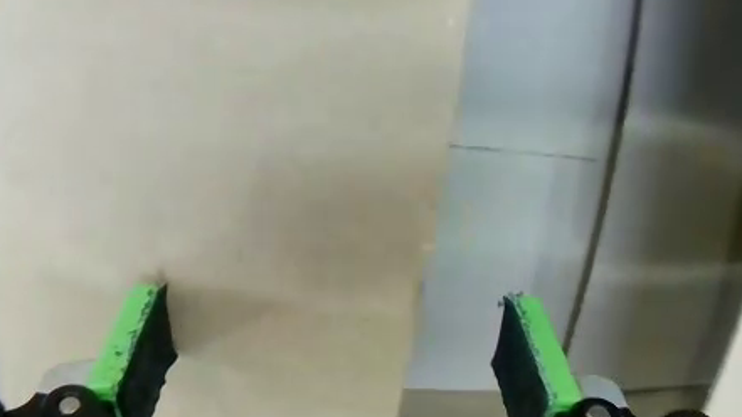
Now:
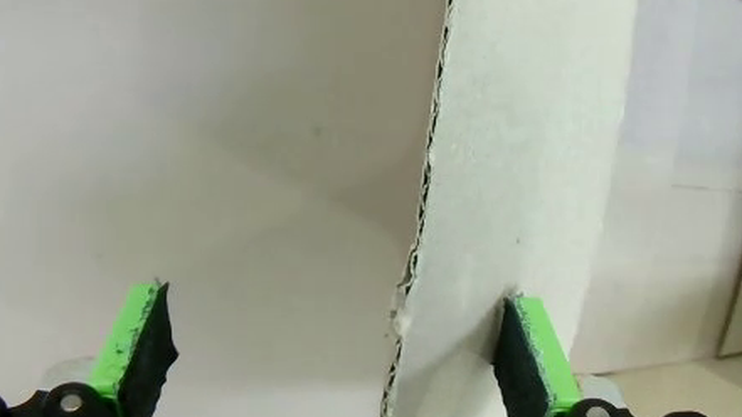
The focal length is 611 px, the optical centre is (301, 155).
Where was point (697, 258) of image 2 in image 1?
[482, 251]
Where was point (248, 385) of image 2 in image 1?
out of view
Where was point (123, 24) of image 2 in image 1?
out of view
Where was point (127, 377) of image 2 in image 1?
on the gripper
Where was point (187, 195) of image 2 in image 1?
out of view
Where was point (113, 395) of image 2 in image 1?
on the gripper
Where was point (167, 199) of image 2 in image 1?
out of view
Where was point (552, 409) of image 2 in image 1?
on the gripper
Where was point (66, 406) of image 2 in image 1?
on the gripper
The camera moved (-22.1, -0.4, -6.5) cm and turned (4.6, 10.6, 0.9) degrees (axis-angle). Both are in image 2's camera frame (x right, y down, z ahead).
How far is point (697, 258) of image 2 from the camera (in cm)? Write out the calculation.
Match in image 1: (482, 251)
Lens distortion: too large to triangulate
Depth ~ 32.9 cm
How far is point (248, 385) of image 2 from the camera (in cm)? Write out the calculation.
Match in image 1: out of view, so can't triangulate
Depth ~ 30.3 cm
